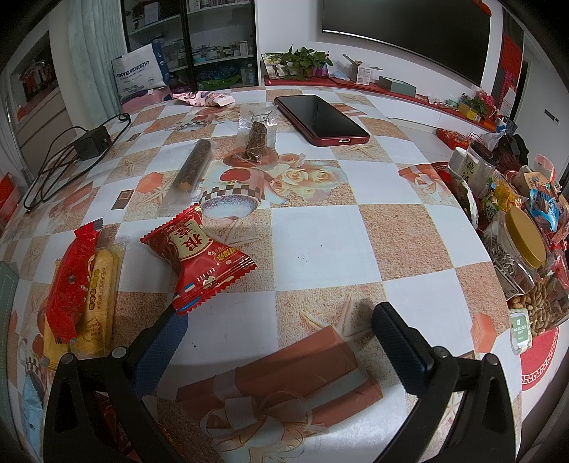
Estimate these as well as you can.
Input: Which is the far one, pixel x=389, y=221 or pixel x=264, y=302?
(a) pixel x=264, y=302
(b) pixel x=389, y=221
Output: b
